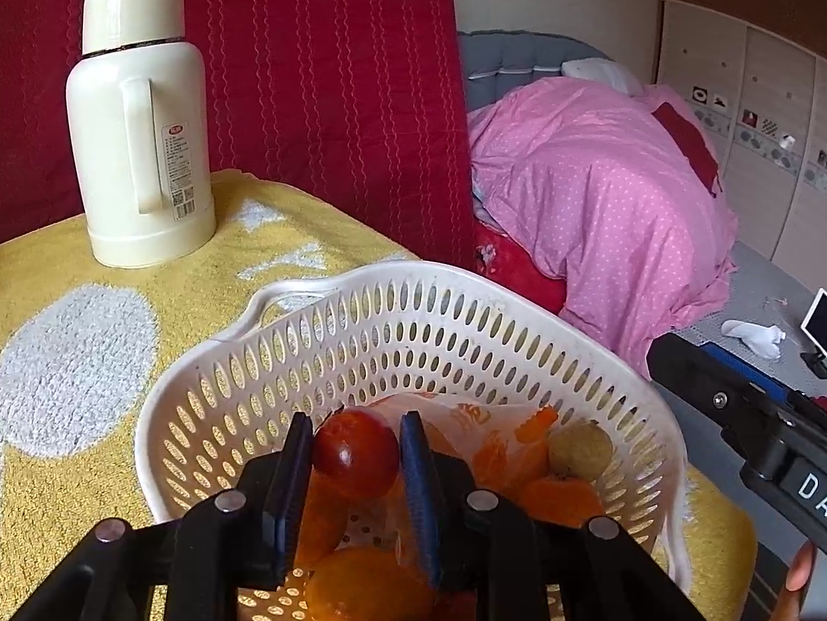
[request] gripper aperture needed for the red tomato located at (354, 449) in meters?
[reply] 0.029 meters
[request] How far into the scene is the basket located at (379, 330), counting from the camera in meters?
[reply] 0.197 meters
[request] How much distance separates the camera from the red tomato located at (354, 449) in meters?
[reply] 0.114 meters
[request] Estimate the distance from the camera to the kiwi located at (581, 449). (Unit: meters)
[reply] 0.137 meters
